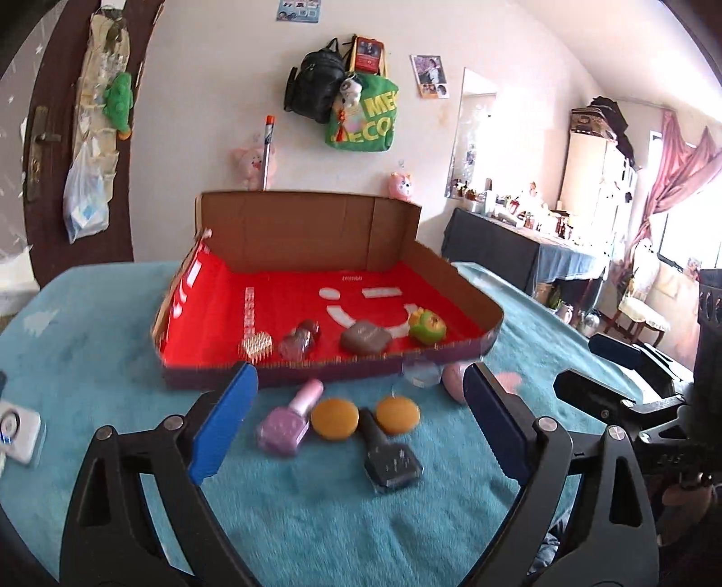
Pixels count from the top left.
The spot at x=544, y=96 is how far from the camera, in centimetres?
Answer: 143.6 centimetres.
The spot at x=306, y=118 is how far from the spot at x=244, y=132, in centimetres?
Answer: 29.4 centimetres.
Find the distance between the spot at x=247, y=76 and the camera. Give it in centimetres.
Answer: 92.0 centimetres.
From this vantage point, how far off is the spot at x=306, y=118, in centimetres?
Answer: 111.3 centimetres.
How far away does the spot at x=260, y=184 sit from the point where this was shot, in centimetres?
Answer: 109.3 centimetres.
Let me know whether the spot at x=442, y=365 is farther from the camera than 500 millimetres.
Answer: No.
